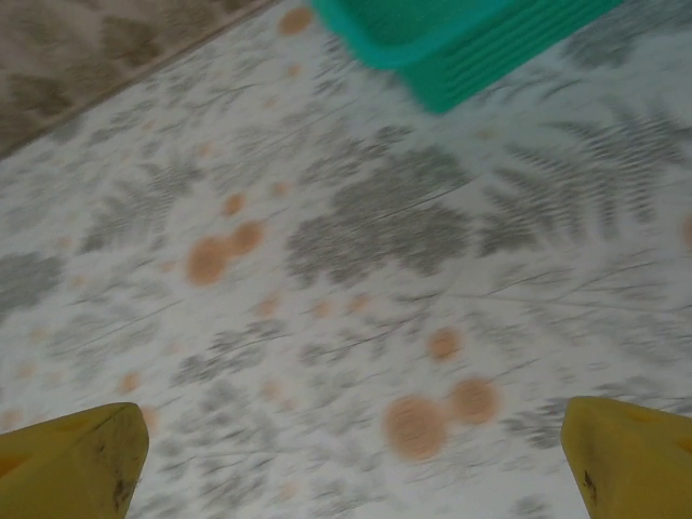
* **camera range to pixel x=44, y=214:** 46.9 cm
* **farthest of pixel x=111, y=127 and pixel x=622, y=82:** pixel x=111, y=127
* **estimated 3D distance, pixel x=465, y=454 to pixel x=543, y=175:** 19.0 cm
* **depth of pixel x=54, y=200:** 47.1 cm
